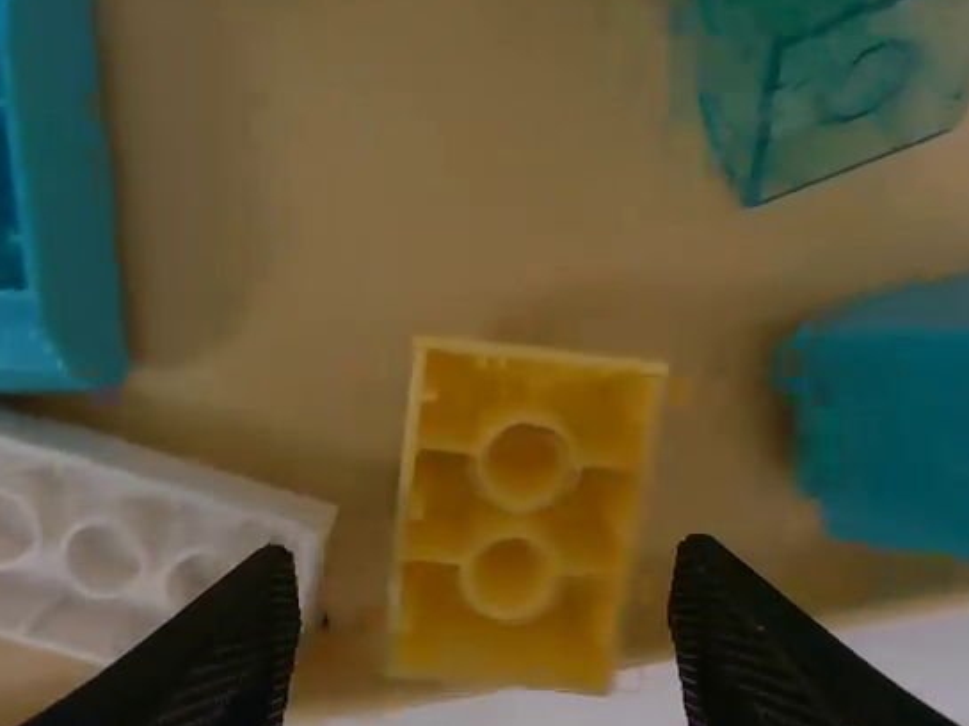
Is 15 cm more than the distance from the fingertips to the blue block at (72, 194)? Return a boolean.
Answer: True
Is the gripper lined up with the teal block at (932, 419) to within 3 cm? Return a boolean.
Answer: False
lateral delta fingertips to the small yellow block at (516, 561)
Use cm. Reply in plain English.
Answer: For the small yellow block at (516, 561): 0.4 cm to the right.
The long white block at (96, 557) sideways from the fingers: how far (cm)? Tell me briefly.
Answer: Roughly 6.2 cm to the left.
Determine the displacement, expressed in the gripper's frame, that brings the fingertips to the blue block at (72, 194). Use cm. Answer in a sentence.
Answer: It's 5.8 cm to the left, 4.7 cm up and 2.4 cm forward.
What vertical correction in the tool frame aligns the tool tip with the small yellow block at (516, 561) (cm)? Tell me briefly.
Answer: Just 0.6 cm up.
